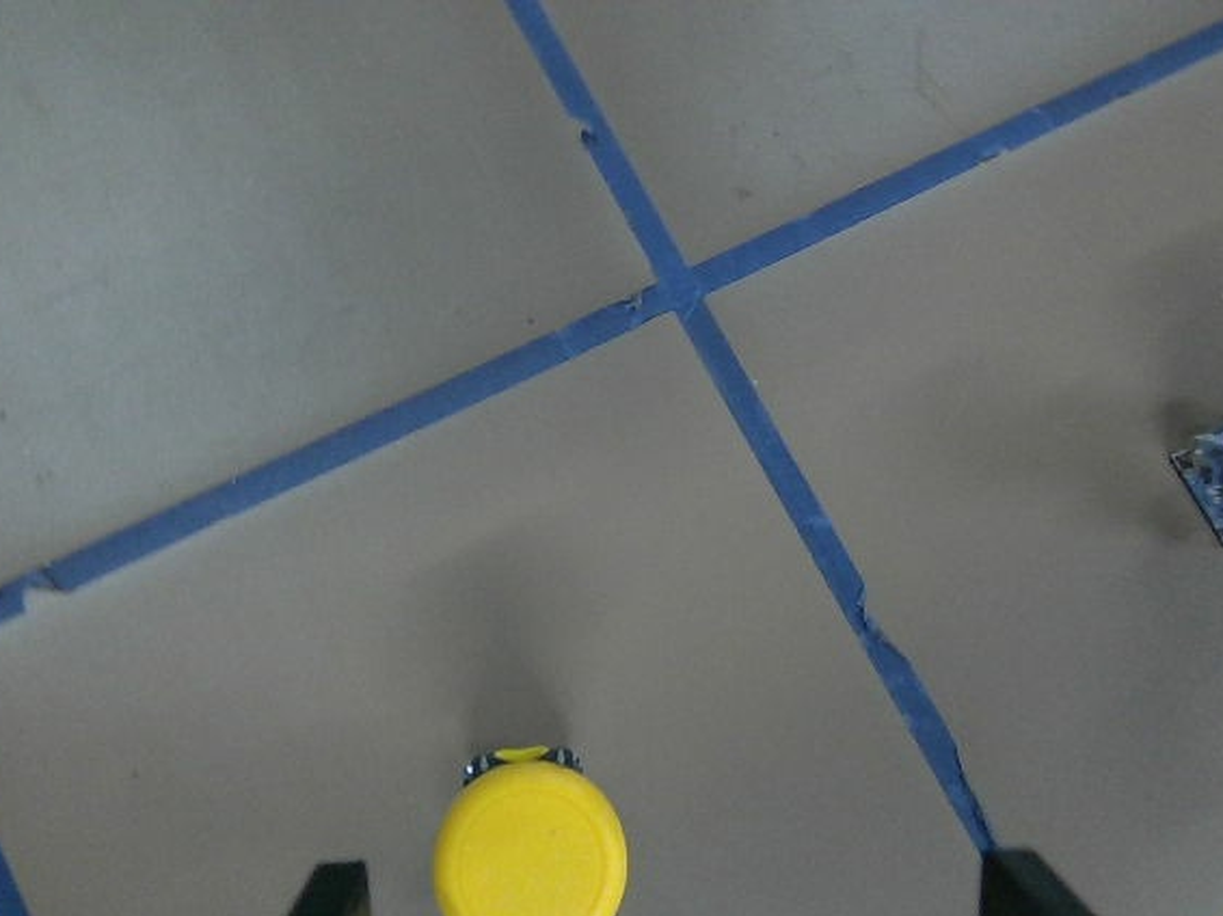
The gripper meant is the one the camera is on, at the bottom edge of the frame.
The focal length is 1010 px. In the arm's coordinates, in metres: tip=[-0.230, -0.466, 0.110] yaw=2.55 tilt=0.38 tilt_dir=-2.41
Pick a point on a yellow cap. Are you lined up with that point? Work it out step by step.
Yellow cap: at (530, 843)
Where the gripper would land: (633, 861)
Gap right in the image ≈ -0.021 m
Gap up in the image ≈ 0.004 m
Image right, in the arm's axes = (cos(yaw), sin(yaw)) = (cos(2.55), sin(2.55)) = (-0.830, 0.558)
Image up, in the arm's axes = (-sin(yaw), cos(yaw)) = (-0.558, -0.830)
Move = gap right * image right + gap up * image up = -0.021 * (-0.830, 0.558) + 0.004 * (-0.558, -0.830) = (0.015, -0.015) m
Target = tip + move = (-0.230, -0.466) + (0.015, -0.015) = (-0.215, -0.481) m
Length of the move = sqrt(0.015^2 + (-0.015)^2) = 0.021 m
Lined up (within 0.02 m)? 0.021 >= 0.02, so no
